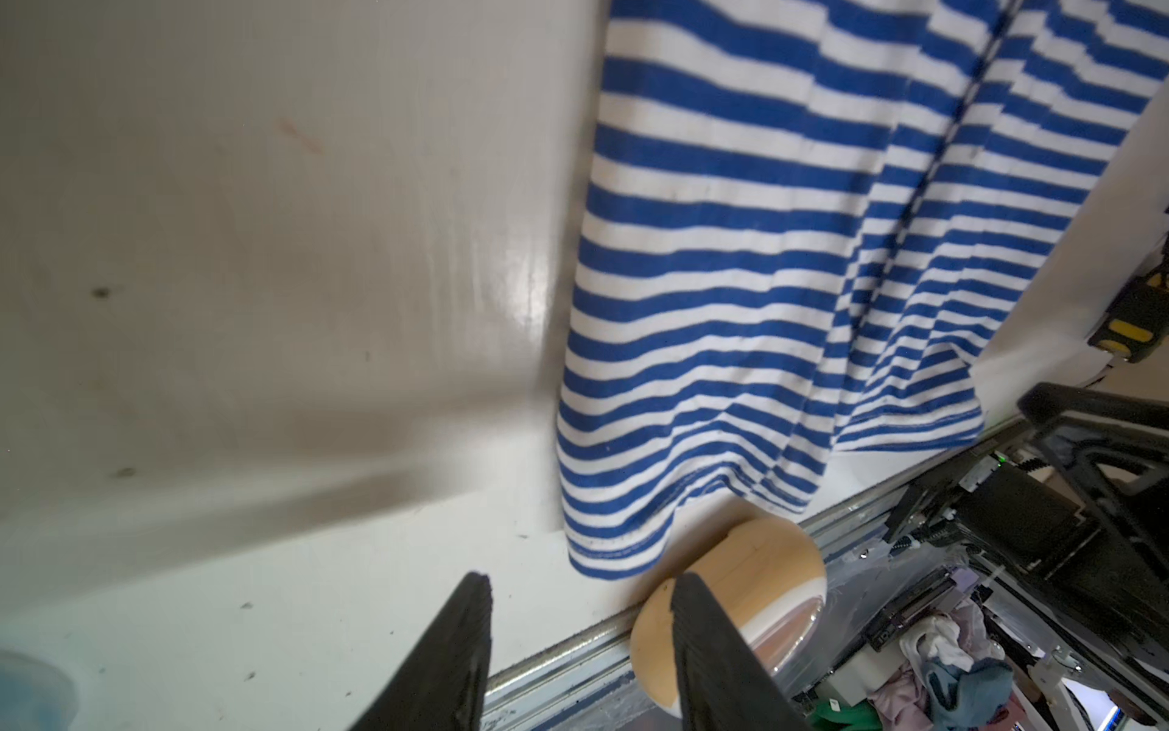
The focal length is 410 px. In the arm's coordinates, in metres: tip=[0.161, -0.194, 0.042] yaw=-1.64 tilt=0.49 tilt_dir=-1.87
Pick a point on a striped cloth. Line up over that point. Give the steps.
Striped cloth: at (850, 161)
Going straight down, the gripper lands at: (521, 485)
Error right in the picture ≈ 0.083 m
Error up in the picture ≈ 0.079 m
Picture right, in the arm's axes = (cos(yaw), sin(yaw)) = (cos(-1.64), sin(-1.64)) = (-0.069, -0.998)
Picture up, in the arm's axes = (-sin(yaw), cos(yaw)) = (0.998, -0.069)
Move = error right × picture right + error up × picture up = 0.083 × (-0.069, -0.998) + 0.079 × (0.998, -0.069) = (0.073, -0.088) m
Goal = tip + move = (0.161, -0.194) + (0.073, -0.088) = (0.234, -0.282) m
Distance to move = √(0.073² + (-0.088)²) = 0.114 m
Lined up already (within 0.02 m)? 0.114 ≥ 0.02, so no
